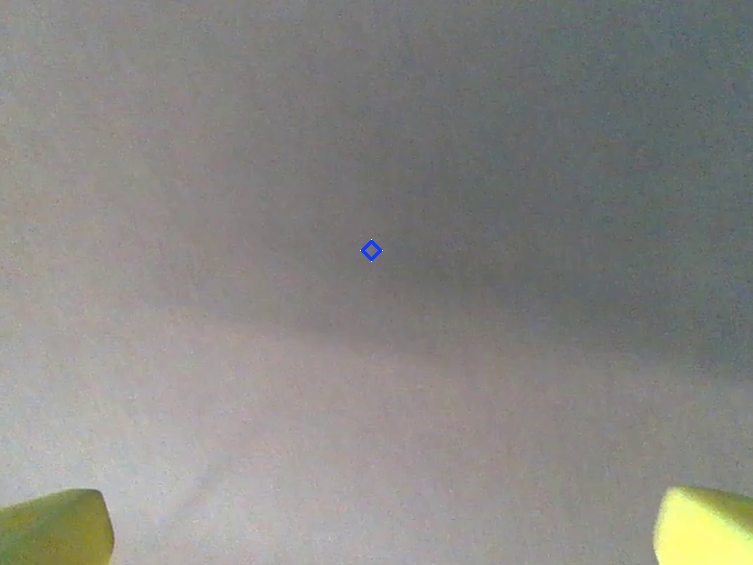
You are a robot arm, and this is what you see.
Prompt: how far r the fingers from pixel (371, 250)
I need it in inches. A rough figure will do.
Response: 3

